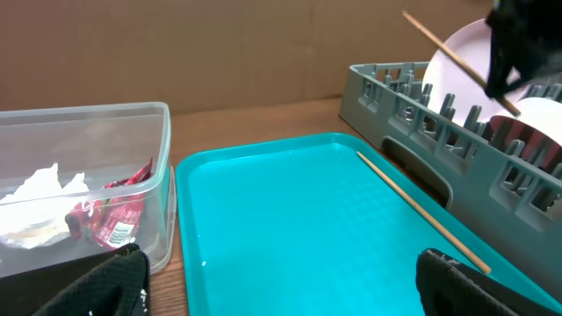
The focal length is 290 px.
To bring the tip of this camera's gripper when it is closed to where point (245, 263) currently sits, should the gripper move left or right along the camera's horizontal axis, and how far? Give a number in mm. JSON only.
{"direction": "left", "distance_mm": 36}

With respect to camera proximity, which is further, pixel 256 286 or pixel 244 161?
pixel 244 161

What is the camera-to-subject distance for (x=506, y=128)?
38.3 cm

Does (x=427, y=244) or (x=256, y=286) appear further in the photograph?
(x=427, y=244)

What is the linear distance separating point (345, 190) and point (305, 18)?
1.217 ft

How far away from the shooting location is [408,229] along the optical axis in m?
0.34

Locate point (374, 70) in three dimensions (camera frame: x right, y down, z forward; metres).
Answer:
(0.189, -0.180, 0.582)

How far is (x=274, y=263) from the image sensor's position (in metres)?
0.29

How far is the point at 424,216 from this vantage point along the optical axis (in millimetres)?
352

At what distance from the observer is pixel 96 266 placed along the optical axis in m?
0.07

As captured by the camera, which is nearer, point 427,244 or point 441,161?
point 427,244

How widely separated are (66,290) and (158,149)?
0.35 m

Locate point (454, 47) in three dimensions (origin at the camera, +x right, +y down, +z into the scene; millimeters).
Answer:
(303, -195, 497)

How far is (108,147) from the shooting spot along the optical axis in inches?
14.56

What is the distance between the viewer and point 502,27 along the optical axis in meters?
0.26

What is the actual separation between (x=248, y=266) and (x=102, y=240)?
0.13 metres

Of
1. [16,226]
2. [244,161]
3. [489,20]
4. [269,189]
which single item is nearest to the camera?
[16,226]

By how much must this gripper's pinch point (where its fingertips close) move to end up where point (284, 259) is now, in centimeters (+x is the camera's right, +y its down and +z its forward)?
(0.4, 7.1, 20.1)

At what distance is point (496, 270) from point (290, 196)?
0.773 feet

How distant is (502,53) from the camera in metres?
0.28

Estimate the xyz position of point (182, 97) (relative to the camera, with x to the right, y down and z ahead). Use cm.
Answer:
(-20.2, -12.3, 57.6)

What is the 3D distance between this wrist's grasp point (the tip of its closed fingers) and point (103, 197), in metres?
0.18

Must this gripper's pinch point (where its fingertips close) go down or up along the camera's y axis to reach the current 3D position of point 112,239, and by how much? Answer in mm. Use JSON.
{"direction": "down", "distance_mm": 36}

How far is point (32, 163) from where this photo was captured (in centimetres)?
35.3

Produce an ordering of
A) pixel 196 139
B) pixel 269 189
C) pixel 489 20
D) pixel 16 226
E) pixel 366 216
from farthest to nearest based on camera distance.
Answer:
1. pixel 196 139
2. pixel 269 189
3. pixel 366 216
4. pixel 489 20
5. pixel 16 226

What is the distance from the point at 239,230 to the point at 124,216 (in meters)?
0.13

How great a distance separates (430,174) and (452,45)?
262 mm
